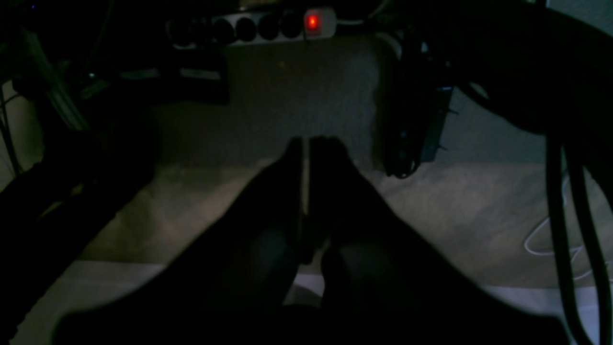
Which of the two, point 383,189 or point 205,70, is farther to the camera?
point 383,189

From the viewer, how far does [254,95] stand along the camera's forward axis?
23.92 inches

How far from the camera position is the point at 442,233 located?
854 mm

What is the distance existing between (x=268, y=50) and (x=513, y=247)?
38.46 inches

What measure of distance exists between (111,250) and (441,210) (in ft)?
4.32

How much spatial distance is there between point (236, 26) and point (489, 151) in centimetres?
64.1

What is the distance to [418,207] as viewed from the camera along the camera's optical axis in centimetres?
79.2

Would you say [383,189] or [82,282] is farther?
[82,282]

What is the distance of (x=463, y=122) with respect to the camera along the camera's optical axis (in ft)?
2.00

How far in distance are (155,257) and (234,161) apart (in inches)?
27.70

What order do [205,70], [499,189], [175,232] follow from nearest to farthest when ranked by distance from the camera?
[205,70] → [499,189] → [175,232]

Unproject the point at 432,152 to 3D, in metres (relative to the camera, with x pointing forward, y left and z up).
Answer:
(0.603, -0.281, 0.052)

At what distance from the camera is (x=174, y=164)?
0.77 metres

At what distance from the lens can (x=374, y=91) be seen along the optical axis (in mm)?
579

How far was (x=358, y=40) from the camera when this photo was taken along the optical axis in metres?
0.52

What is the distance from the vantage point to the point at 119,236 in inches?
40.78

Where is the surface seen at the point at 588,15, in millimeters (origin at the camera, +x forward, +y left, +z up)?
(454, -498, 287)

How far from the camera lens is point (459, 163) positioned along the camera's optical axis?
0.68 meters

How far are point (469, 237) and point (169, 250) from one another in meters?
1.13

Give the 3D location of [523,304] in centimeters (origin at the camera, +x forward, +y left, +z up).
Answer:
(101.0, -83.6, -50.7)

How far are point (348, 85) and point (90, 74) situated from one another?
0.58m

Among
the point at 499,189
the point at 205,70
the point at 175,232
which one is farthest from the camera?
the point at 175,232

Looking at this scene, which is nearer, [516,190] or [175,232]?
[516,190]
